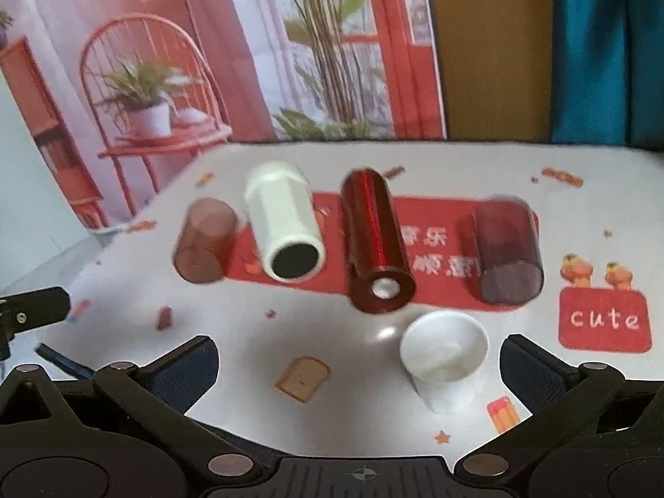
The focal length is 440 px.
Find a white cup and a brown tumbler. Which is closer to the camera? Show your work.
White cup: at (445, 347), depth ≈ 33.6 cm
Brown tumbler: at (210, 227), depth ≈ 51.0 cm
Comparison: 33.6 < 51.0
Answer: white cup
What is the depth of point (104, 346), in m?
0.46
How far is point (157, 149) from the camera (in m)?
1.07
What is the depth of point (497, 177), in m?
0.57
